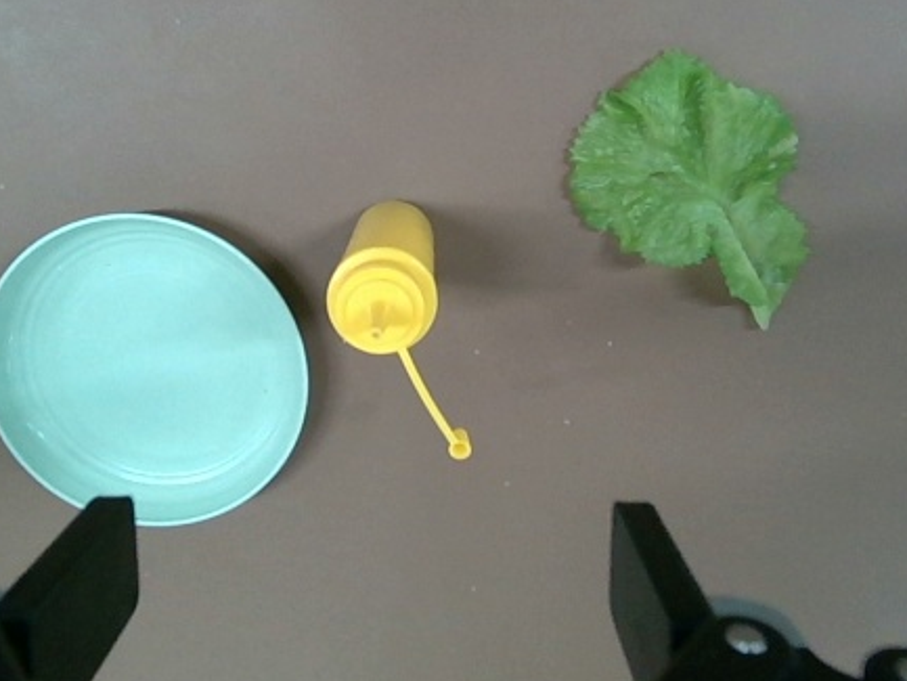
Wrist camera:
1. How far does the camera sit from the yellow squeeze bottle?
approximately 33.5 cm
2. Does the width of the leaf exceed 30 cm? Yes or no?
no
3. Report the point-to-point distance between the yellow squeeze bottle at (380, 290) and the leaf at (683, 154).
approximately 21.6 cm
